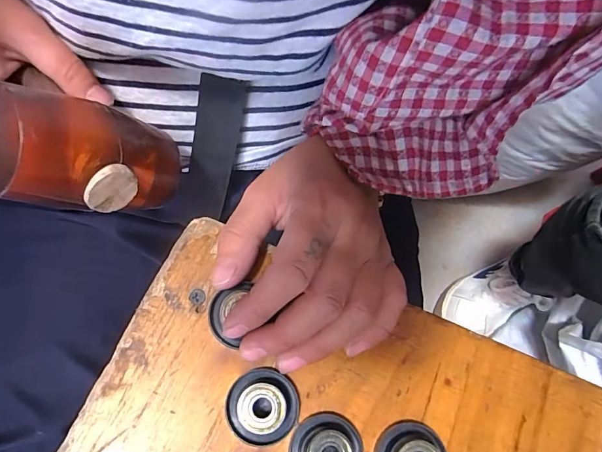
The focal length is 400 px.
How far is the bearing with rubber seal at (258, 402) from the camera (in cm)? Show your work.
Endpoints: (262, 368), (262, 446)
True size ≈ 3.5 cm
Size in pixels = 446 − 368 = 78 px
Depth = focal length × true size / size in pixels = 400 × 3.5 / 78 = 17.9 cm
